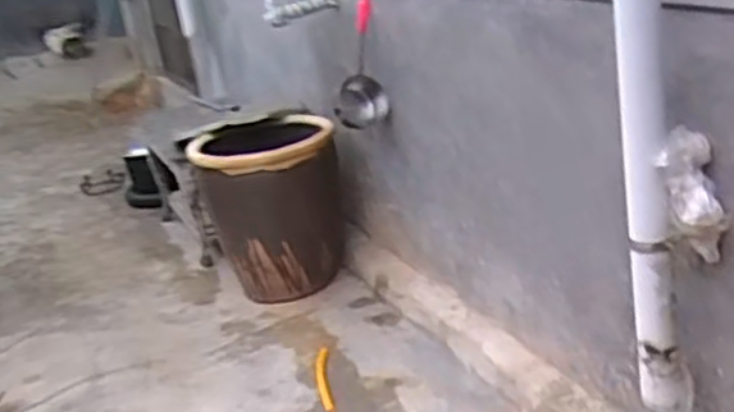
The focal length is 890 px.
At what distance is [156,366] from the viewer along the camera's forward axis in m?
2.701

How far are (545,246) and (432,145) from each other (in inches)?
20.64

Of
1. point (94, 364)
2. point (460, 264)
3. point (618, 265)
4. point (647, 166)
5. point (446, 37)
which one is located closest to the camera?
point (647, 166)

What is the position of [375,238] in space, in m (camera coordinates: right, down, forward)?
(0.031, 0.107, 2.994)

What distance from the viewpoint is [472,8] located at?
210.5 cm

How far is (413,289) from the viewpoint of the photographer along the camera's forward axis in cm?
275.7

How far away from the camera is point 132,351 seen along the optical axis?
2.794 metres

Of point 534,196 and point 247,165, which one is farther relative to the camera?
point 247,165

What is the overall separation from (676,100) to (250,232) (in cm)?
157.2

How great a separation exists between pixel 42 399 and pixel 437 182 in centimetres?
126.9

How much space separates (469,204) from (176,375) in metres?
1.042

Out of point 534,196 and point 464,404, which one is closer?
point 534,196

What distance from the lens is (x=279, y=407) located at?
2.410m

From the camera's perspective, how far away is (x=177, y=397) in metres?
2.534

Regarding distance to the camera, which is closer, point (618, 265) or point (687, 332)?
point (687, 332)

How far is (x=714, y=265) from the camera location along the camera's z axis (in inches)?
61.48

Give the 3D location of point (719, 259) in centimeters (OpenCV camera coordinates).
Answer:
(61.6, 9.2, 154.2)

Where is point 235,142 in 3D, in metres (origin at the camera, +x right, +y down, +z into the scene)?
(-0.409, -0.199, 2.765)

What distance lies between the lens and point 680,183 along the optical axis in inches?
59.26

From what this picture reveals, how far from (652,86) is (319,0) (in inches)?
57.24

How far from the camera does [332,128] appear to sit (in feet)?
9.067

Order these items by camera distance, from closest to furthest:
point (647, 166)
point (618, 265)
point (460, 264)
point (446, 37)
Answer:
point (647, 166)
point (618, 265)
point (446, 37)
point (460, 264)

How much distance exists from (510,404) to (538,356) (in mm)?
145
